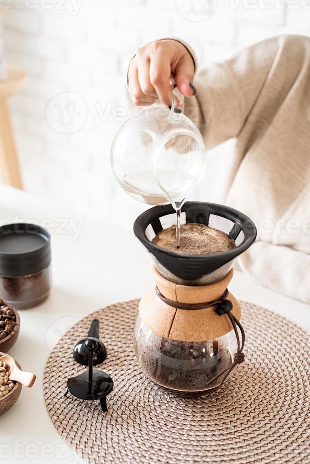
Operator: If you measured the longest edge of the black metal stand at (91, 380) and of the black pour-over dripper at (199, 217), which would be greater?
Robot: The black pour-over dripper
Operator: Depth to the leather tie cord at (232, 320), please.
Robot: 0.768 m
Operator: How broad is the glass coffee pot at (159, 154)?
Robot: 0.125 m
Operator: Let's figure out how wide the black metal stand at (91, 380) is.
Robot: 0.045 m
